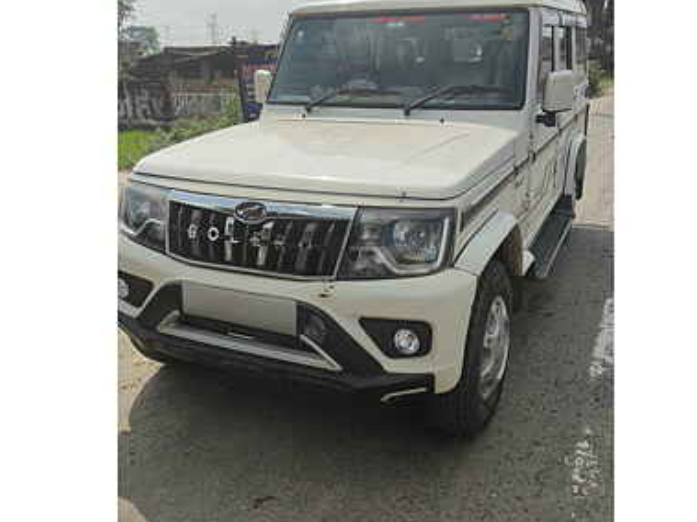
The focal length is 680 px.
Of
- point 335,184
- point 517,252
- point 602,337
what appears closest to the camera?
point 335,184

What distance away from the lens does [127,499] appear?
8.62 feet

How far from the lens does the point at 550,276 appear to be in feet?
15.0

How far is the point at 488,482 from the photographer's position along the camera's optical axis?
262cm

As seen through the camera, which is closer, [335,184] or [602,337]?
[335,184]

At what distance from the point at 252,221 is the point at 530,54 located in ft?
5.79

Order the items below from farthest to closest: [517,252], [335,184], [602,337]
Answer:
1. [602,337]
2. [517,252]
3. [335,184]

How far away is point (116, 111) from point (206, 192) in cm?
53

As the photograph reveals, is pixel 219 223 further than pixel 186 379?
No

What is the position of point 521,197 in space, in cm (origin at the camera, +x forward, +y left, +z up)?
(339, -87, 32)

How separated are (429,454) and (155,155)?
1.69 meters

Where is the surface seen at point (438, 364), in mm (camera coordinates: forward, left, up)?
(2424, -317, -363)

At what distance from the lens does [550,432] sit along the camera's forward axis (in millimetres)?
2905

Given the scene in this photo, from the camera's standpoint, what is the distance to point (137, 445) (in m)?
2.91

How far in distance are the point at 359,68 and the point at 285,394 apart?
173 centimetres

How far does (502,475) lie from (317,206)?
125cm

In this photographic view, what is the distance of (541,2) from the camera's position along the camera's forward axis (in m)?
3.48

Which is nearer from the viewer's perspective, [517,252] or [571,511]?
[571,511]

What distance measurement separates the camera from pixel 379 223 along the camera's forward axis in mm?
2395

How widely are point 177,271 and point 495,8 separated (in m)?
2.10

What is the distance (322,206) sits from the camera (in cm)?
243

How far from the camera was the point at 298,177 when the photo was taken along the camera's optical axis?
8.23 feet

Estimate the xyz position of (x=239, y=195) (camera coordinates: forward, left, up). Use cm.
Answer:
(256, 41, 25)
